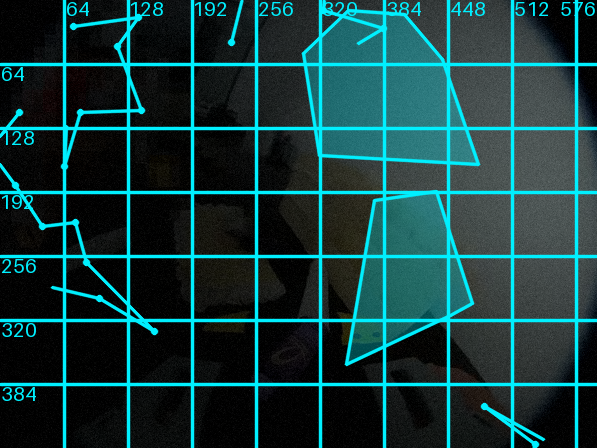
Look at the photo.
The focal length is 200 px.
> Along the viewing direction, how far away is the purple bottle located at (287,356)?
150 millimeters.
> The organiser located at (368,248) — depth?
320 millimeters.
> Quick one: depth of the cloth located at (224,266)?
225 millimeters.
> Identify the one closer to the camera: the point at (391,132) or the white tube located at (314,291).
The white tube located at (314,291).
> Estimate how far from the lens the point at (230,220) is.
252 millimeters.
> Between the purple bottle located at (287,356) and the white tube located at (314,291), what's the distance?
115 millimeters.
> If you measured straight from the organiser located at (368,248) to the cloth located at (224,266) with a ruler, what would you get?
232 millimeters.
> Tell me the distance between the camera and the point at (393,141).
433 millimeters.
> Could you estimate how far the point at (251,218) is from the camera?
374 millimeters.
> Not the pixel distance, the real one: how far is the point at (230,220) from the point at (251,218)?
123 millimeters.
